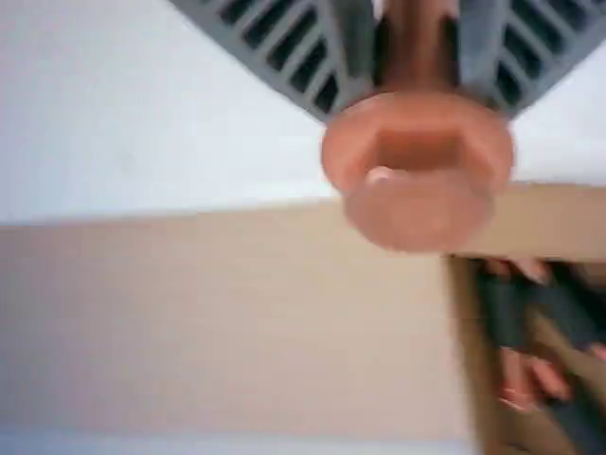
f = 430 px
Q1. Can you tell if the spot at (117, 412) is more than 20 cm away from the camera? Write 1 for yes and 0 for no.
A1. 1

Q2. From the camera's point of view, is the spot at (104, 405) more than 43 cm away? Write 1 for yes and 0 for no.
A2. 0

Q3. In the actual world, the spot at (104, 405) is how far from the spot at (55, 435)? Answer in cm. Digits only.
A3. 2.6

